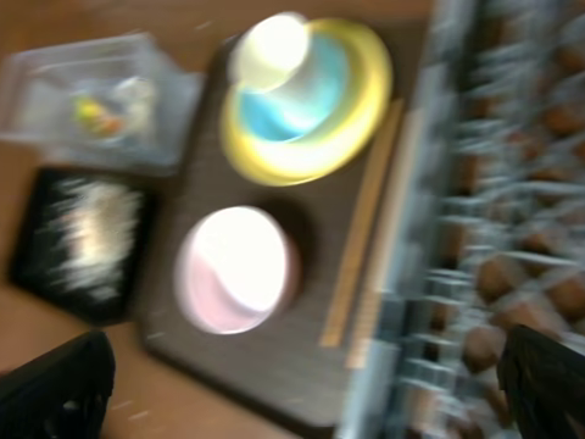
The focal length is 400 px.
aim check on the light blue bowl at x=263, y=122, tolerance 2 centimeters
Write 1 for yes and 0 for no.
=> 0
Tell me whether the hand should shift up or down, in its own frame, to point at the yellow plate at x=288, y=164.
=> down
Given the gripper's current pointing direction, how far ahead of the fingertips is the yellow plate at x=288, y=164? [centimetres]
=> 33.8
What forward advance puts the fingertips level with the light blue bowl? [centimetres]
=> 33.8
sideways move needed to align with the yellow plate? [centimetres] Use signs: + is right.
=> -1.5
